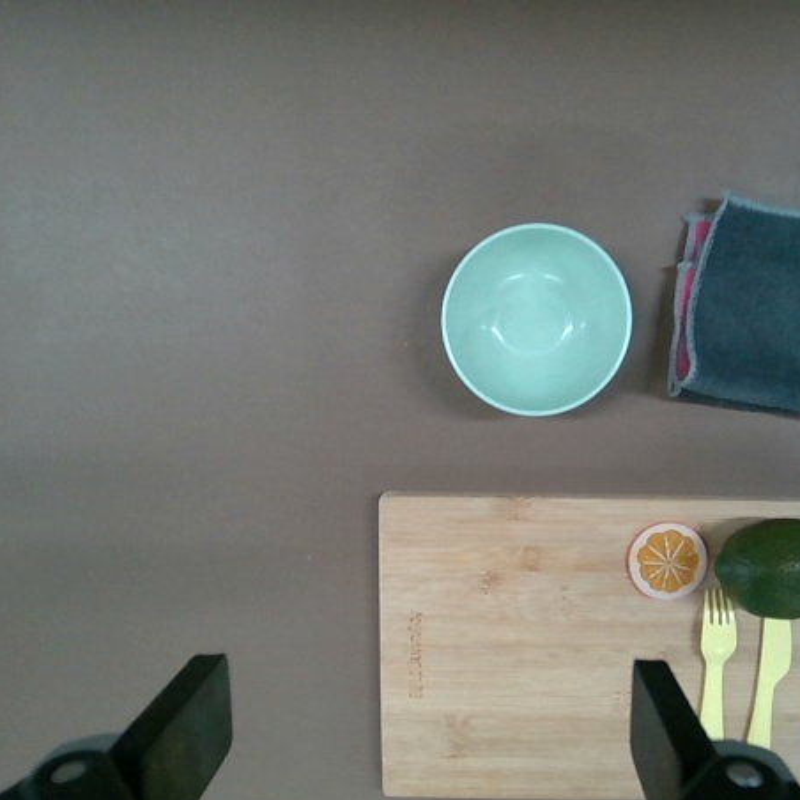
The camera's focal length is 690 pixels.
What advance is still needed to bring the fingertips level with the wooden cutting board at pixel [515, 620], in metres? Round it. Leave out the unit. 0.33
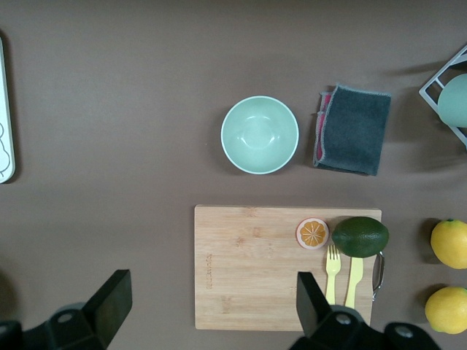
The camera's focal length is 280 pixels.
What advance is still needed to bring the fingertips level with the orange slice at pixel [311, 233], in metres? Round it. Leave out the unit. 0.32
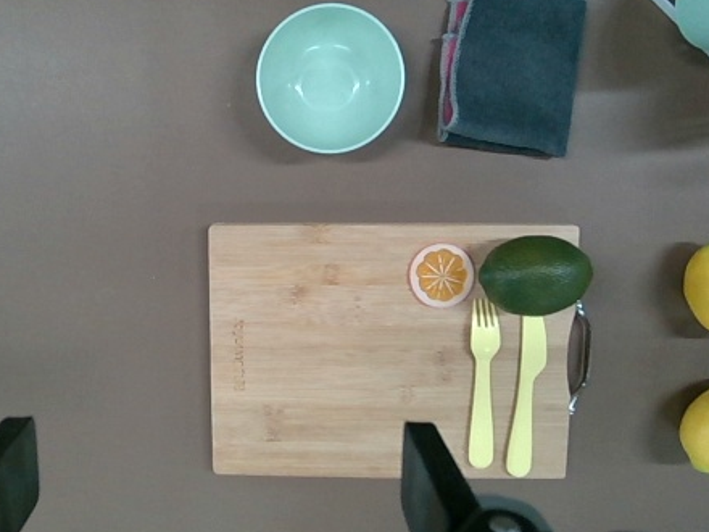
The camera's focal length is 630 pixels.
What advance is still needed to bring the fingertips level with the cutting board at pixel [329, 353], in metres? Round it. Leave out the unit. 0.39
